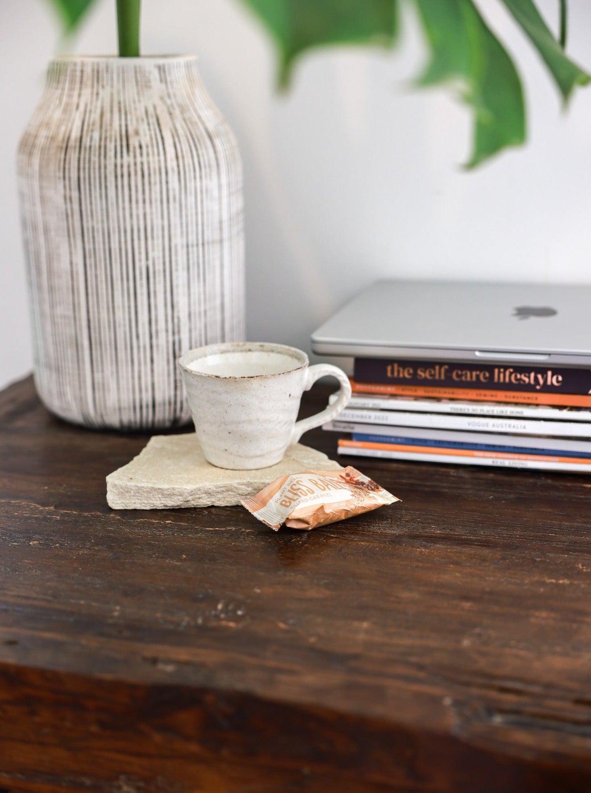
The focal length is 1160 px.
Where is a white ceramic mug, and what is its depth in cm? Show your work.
Position in the image: (252, 400)
Edge pixels: (190, 405), (350, 391)
Size in pixels = sqrt((350 - 190)^2 + (405 - 391)^2) = 161 px
True size: about 10.5 cm
Distance = focal length * true size / size in pixels = 1160 * 10.5 / 161 = 75.7 cm
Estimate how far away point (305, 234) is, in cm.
98.7
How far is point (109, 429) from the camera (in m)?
0.873
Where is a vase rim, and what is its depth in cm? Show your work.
Position in the image: (121, 58)
Edge pixels: (51, 59), (195, 58)
Size in pixels = sqrt((195 - 51)^2 + (59 - 58)^2) = 144 px
True size: about 10.1 cm
Distance = focal length * true size / size in pixels = 1160 * 10.1 / 144 = 81.4 cm
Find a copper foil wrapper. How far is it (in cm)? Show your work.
Position in the image: (317, 499)
Edge pixels: (245, 507), (398, 499)
Size in pixels = sqrt((398 - 245)^2 + (507 - 499)^2) = 153 px
True size: about 9.4 cm
Distance = focal length * true size / size in pixels = 1160 * 9.4 / 153 = 71.3 cm
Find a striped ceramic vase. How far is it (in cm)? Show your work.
Position in the image: (129, 238)
Edge pixels: (123, 428), (133, 60)
Size in pixels = sqrt((133 - 123)^2 + (428 - 60)^2) = 368 px
True size: about 26.3 cm
Distance = focal length * true size / size in pixels = 1160 * 26.3 / 368 = 82.9 cm
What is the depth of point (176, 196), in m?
0.815
